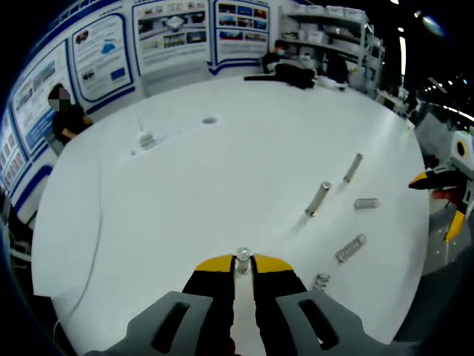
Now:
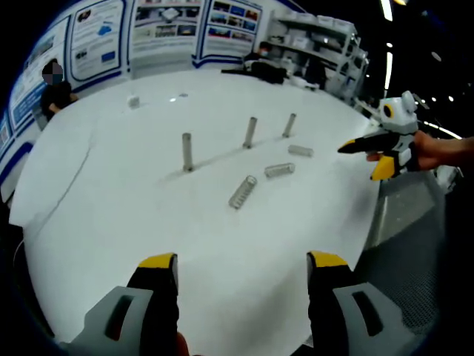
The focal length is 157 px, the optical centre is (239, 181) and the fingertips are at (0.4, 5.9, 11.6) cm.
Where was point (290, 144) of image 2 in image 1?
[356, 199]
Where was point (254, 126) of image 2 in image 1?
[323, 195]
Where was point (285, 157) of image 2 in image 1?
[353, 218]
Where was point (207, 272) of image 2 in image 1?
out of view
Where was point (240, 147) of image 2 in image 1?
[303, 214]
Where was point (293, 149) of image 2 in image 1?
[359, 204]
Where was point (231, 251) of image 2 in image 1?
out of view
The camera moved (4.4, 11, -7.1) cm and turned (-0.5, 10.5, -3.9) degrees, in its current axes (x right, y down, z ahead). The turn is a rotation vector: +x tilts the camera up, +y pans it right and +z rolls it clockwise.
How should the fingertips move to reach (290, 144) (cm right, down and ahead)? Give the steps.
In image 1: (356, 199)
Lens distortion: too large to triangulate
Depth by eye: about 29.7 cm
Right of the camera: about 10.1 cm
Down from the camera: about -7.3 cm
Offset = (right, down, depth) - fingertips = (10.1, -7.3, 29.7) - (0.4, 5.9, 11.6) = (9.7, -13.2, 18.1) cm
Between the fingers? no
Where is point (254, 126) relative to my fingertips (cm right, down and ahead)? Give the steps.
In image 1: (323, 195)
Lens distortion: small
Without the rotation = (323, 195) rotated by (0.5, -10.5, 3.9) degrees = (288, 197)
Disparity in y = 197 - 126 = 71 px
Pixels from centre = 197 - 181 = 16 px
Depth = (focal length * move down - pixels from centre * move ahead) / disparity = (157 * 11 - 16 * (-7.1)) / 71 = (1727 - (-113.6)) / 71 = 1840.6 / 71 = 25.9 cm
Right of the camera: about 2.5 cm
Down from the camera: about -9.5 cm
Offset = (right, down, depth) - fingertips = (2.5, -9.5, 25.9) - (0.4, 5.9, 11.6) = (2.1, -15.4, 14.3) cm
Between the fingers? no
